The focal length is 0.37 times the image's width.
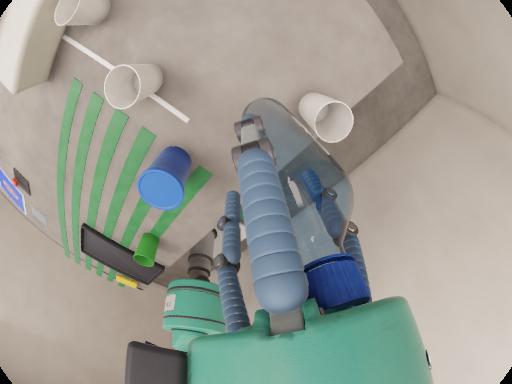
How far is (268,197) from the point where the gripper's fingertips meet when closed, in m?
0.117

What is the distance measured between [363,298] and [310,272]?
2.5 cm

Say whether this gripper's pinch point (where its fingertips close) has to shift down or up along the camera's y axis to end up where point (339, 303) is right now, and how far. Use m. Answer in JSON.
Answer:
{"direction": "down", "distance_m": 0.058}

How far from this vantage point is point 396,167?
1112 millimetres

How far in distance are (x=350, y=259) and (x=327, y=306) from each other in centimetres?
2.6

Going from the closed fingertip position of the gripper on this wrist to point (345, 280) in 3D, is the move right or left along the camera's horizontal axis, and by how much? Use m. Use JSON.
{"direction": "right", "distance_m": 0.025}

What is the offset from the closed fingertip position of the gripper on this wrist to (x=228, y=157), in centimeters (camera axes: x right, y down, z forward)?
(-7.4, -6.3, 25.6)

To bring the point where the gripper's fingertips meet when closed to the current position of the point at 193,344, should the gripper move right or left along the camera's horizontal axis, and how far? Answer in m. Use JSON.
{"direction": "left", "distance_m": 0.030}

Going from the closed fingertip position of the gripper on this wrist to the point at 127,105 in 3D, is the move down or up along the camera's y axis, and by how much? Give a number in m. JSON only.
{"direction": "up", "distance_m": 0.130}

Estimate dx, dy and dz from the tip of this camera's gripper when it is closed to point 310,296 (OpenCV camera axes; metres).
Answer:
(0.012, 0.059, -0.113)

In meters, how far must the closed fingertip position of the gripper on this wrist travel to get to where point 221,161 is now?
0.282

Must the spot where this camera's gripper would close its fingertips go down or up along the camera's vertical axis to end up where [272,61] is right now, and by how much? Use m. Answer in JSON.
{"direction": "up", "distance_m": 0.236}

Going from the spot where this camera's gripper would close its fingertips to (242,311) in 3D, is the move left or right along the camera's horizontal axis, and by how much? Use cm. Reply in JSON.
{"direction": "left", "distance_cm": 1.8}

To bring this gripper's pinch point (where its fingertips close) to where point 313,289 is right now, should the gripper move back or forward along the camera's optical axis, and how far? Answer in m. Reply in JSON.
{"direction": "back", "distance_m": 0.112}

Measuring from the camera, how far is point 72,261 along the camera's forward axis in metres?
1.638

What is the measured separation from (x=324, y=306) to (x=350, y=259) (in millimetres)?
26

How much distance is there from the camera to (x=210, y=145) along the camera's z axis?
407 millimetres

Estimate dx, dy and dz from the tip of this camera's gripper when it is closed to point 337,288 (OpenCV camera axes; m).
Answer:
(0.021, 0.054, -0.117)

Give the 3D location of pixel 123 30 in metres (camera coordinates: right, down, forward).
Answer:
(-0.273, -0.333, 0.210)

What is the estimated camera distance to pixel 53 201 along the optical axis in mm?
450
